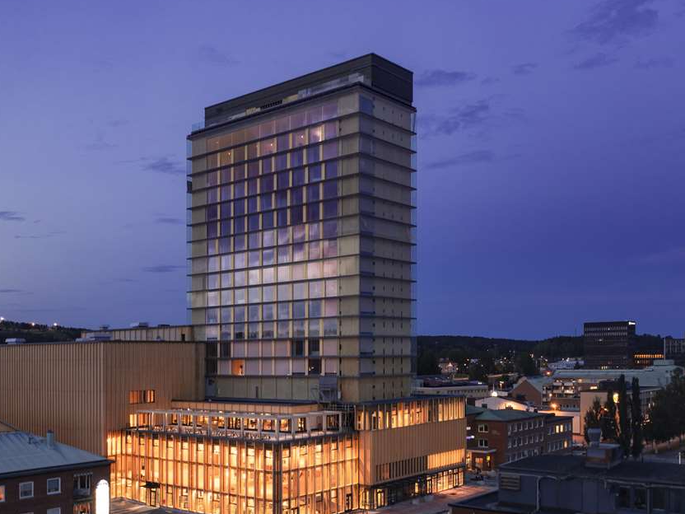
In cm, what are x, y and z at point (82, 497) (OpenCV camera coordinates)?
(-2479, 2295, 6841)

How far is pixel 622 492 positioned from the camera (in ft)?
178

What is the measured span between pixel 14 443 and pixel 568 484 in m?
50.4

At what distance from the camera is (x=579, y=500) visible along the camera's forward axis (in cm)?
5554

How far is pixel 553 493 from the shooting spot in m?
56.6

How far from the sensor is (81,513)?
225 ft

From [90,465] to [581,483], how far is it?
44.7m

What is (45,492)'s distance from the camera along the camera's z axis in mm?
65870

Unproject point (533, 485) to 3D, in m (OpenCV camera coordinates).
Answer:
(14.77, 17.76, 57.53)

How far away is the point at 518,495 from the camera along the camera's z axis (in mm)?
58117

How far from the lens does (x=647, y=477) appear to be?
54.2m

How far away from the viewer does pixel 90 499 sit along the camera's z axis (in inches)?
2721

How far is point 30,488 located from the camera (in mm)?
64897

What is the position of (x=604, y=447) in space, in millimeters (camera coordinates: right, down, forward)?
(20456, 14909, 58239)

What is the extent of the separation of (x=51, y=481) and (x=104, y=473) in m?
5.67
